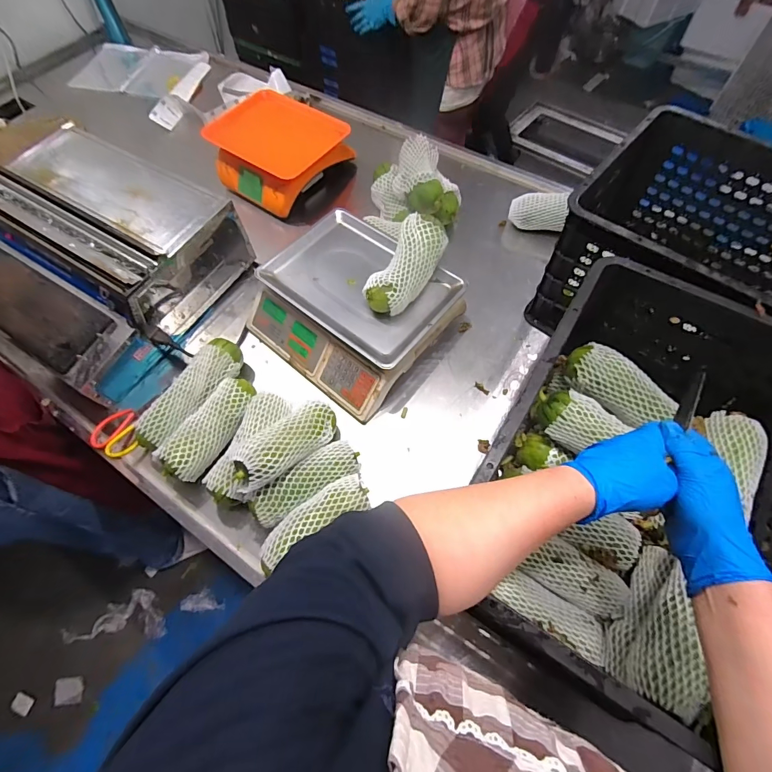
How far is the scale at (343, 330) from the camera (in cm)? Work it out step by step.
Endpoints: (275, 255), (411, 367)
Real size: about 34.5 cm
Size in the image = sqrt((411 - 275)^2 + (367 - 255)^2) = 176 px
Focal length: about 400 px
Depth = focal length * real size / size in the image = 400 * 34.5 / 176 = 78.4 cm
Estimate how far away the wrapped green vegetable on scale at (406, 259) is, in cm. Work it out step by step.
Endpoints: (434, 219), (376, 313)
Real size: about 19.9 cm
Size in the image = sqrt((434 - 376)^2 + (313 - 219)^2) = 110 px
Depth = focal length * real size / size in the image = 400 * 19.9 / 110 = 72.4 cm
